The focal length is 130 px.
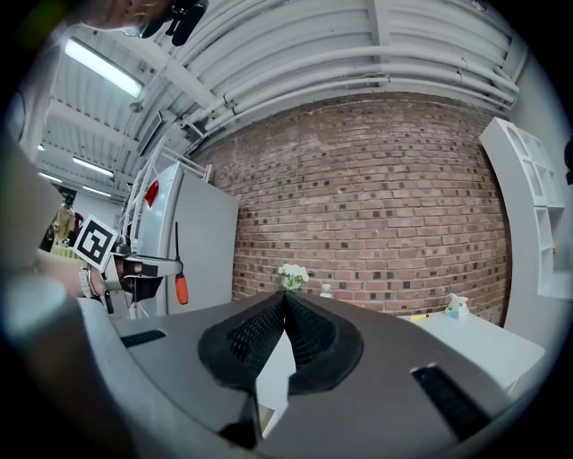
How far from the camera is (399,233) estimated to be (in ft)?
2.060

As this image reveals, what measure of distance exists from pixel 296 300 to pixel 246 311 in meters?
0.037

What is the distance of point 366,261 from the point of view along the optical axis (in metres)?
0.678

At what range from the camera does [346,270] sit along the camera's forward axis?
0.714 meters

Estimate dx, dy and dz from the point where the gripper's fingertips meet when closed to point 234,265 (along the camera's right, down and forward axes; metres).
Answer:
(-0.417, 0.257, 0.923)

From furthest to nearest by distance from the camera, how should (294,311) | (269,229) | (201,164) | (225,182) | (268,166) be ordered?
(201,164) → (225,182) → (268,166) → (269,229) → (294,311)

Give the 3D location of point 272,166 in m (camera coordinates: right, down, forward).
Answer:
(-0.117, -0.501, 1.056)

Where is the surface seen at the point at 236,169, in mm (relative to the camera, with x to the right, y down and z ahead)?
(-490, -562, 1227)

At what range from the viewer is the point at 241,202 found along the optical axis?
1.119 m

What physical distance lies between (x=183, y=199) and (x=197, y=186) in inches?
4.75

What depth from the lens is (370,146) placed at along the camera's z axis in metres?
0.767

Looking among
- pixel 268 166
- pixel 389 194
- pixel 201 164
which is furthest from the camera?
pixel 201 164

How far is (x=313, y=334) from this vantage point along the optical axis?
0.232 ft

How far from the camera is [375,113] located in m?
0.777

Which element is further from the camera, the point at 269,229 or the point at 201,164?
the point at 201,164

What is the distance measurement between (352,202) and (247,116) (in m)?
1.504

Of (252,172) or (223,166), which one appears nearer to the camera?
(252,172)

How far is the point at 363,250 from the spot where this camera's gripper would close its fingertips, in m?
0.738

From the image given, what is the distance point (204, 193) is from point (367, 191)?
38.51 inches

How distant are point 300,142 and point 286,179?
347 mm

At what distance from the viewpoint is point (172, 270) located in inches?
7.71

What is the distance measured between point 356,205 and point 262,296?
2.646 feet

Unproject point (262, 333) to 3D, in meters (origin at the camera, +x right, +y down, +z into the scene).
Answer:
(-0.016, 0.071, 0.076)

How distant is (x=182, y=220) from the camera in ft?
1.940

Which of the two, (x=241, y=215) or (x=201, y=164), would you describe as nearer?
(x=241, y=215)

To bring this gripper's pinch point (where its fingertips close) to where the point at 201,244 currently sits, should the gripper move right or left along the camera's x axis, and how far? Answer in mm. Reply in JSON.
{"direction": "left", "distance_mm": 483}

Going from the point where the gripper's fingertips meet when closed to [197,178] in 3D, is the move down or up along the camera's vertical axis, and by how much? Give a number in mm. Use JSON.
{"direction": "up", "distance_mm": 330}
